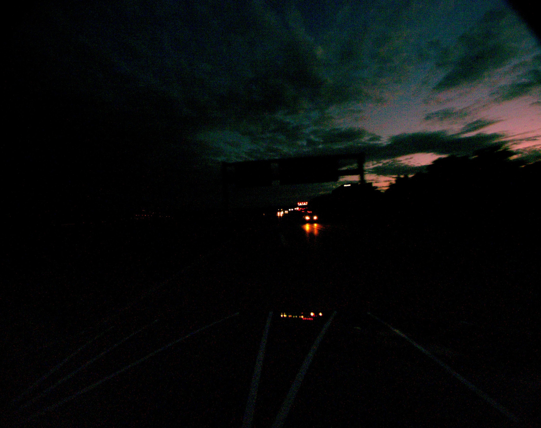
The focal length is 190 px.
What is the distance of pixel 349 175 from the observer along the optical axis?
94.7ft

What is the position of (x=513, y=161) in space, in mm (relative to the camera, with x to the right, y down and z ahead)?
(38649, -8648, 30364)

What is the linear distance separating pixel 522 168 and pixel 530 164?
821 centimetres

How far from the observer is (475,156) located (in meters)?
35.4

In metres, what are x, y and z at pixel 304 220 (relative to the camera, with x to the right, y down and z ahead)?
(5.71, 0.71, 33.32)

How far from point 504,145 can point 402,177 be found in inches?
1096

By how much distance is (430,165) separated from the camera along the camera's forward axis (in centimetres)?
4443

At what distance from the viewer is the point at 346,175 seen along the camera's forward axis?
28.9 metres

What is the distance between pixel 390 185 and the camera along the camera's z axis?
61.8 meters

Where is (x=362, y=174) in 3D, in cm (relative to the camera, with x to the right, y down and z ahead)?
(1369, -625, 2856)

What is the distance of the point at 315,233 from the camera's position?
48.5ft

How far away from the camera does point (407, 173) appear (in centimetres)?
5610

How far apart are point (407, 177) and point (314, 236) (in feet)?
191

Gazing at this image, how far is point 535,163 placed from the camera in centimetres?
2958

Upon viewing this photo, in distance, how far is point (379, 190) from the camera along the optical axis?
75063 millimetres
